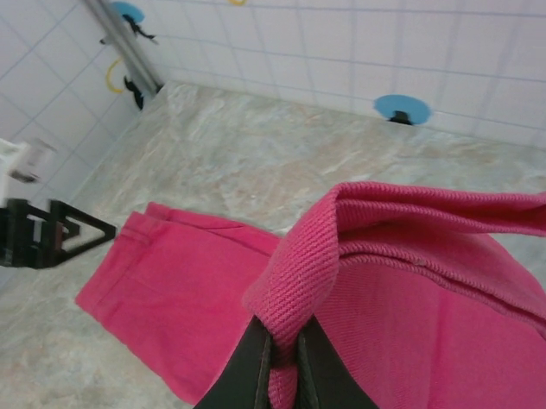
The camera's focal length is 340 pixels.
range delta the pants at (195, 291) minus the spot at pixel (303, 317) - 40.0 cm
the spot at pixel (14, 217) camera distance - 31.3 cm
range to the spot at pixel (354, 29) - 45.7 cm
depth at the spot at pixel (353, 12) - 43.8 cm
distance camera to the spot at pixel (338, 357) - 6.6 cm
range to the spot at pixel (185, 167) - 62.8 cm
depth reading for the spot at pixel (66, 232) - 34.4 cm
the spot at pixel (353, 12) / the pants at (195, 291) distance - 43.4 cm
